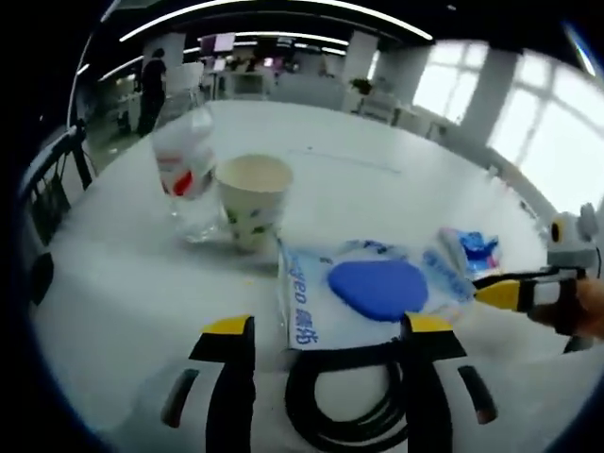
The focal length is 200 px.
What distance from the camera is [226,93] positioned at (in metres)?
2.745

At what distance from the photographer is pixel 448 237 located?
276 mm

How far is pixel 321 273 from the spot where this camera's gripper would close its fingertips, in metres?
0.054

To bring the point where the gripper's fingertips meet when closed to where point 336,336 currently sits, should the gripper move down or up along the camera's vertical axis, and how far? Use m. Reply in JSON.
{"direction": "down", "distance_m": 0.024}

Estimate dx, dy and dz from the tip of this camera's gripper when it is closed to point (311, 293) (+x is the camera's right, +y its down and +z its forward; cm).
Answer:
(-0.5, -0.1, 3.0)

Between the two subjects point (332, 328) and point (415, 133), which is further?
point (415, 133)

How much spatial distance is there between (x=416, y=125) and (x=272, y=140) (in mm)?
3074

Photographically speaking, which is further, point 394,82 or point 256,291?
point 394,82

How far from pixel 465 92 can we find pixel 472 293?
3.519m

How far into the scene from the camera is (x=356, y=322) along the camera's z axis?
14.5cm

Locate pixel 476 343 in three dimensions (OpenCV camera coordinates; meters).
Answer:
(0.193, 0.139, 0.163)

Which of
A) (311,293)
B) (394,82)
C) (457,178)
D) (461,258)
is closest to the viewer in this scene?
(311,293)

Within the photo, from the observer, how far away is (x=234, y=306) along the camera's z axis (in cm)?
15.6

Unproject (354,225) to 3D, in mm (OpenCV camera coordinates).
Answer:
(45, -9, 267)

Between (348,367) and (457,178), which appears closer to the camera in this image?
(348,367)

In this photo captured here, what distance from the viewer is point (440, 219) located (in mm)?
337

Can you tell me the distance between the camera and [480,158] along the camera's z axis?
1.885m

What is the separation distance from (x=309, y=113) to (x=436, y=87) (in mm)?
3615

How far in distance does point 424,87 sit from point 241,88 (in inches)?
134.71

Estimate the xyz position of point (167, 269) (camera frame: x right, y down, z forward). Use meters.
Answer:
(-0.157, 0.038, 0.159)

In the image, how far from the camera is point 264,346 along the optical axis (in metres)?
0.138

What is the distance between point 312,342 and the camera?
0.118 m

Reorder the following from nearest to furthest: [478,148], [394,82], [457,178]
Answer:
[457,178] → [478,148] → [394,82]

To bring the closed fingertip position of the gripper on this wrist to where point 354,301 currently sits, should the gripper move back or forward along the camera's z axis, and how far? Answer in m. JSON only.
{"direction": "forward", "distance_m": 0.033}

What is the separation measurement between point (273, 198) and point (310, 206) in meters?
0.123

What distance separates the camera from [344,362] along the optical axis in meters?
0.140

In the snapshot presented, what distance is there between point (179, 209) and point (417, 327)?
209 millimetres
